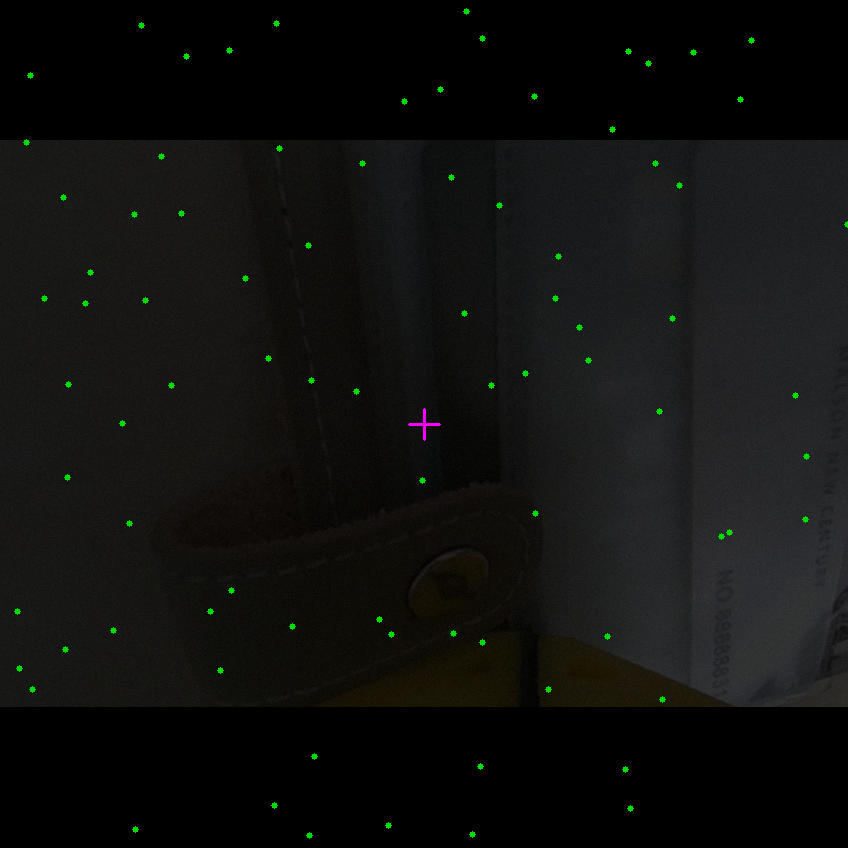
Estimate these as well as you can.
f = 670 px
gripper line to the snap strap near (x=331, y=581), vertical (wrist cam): Up: 1 inch
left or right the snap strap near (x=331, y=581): Left
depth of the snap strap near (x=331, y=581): 3 inches
